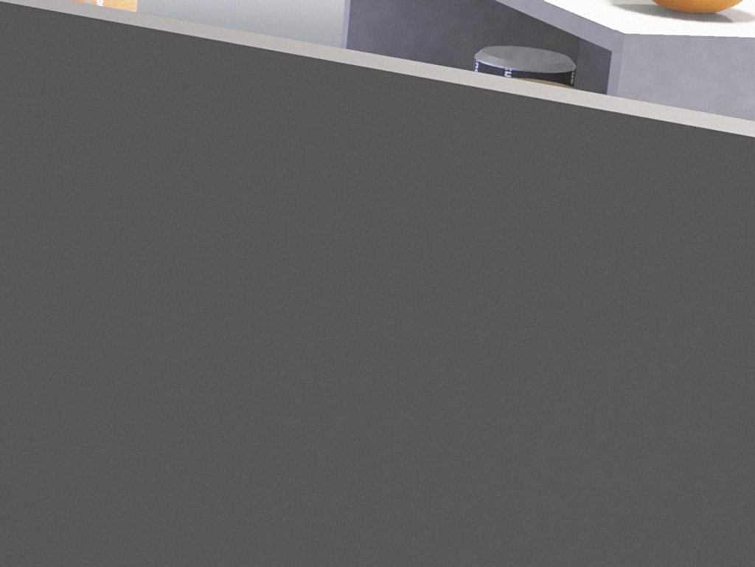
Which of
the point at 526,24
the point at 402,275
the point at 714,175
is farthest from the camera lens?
the point at 526,24

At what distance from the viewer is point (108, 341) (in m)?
0.618

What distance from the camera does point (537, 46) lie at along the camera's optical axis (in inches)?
56.79

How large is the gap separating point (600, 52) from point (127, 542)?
2.818ft

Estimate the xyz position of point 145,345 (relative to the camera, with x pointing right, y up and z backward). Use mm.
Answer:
(-69, -19, -613)

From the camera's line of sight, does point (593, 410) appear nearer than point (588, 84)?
Yes

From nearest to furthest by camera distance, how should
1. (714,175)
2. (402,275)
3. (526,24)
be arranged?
(714,175), (402,275), (526,24)

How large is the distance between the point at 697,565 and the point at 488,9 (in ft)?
2.990

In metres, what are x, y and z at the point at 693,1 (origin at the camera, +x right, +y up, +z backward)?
(0.167, 0.148, -1.083)

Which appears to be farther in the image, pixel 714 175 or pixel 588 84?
pixel 588 84

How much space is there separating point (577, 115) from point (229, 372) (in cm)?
13.5

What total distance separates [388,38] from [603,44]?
379 millimetres

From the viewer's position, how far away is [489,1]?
55.89 inches

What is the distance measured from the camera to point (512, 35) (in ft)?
4.703

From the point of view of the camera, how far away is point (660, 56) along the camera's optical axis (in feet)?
3.375

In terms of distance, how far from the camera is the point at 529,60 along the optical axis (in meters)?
1.314

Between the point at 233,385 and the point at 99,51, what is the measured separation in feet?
0.344

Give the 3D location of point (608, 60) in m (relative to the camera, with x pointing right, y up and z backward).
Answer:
(0.159, 0.153, -1.412)

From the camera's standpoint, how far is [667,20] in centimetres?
107.5

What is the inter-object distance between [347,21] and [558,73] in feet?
0.532

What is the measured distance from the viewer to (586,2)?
111.0 cm

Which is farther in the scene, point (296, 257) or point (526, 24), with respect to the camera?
point (526, 24)

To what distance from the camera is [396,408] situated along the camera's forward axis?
0.580 metres
